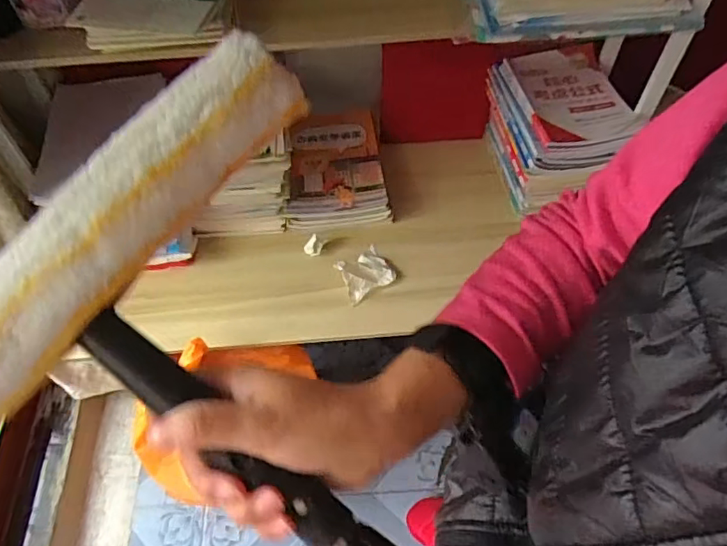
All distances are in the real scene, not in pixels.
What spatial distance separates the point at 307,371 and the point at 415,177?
0.48 m

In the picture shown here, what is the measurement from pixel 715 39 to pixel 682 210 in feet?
4.51

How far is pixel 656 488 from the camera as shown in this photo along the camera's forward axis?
0.652ft

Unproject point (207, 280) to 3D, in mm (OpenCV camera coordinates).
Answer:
(-327, 15, 1140)

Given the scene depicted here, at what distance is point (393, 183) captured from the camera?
116.9 cm

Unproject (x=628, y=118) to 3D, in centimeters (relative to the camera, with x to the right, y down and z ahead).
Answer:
(50.2, -29.3, 103.2)

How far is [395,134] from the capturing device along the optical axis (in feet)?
4.40

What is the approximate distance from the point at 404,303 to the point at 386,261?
105 millimetres

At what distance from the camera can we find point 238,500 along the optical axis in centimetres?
27.2

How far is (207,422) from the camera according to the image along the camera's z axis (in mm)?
268

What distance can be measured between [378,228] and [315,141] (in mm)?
279

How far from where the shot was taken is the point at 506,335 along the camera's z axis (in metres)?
0.32

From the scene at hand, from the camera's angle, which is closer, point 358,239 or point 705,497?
point 705,497

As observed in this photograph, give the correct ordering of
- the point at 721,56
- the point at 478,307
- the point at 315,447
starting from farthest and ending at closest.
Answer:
the point at 721,56 → the point at 478,307 → the point at 315,447

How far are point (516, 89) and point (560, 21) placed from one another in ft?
0.94

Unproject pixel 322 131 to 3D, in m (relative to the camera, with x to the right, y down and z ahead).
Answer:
(-0.097, -0.330, 1.275)

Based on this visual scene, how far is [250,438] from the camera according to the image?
0.872ft

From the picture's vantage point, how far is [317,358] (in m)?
1.47

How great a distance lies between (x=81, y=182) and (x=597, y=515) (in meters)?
0.29

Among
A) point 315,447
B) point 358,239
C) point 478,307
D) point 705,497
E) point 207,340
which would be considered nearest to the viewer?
point 705,497

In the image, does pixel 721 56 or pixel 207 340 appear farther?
pixel 721 56

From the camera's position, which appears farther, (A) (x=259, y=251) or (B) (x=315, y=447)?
(A) (x=259, y=251)

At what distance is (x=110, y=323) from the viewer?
293mm
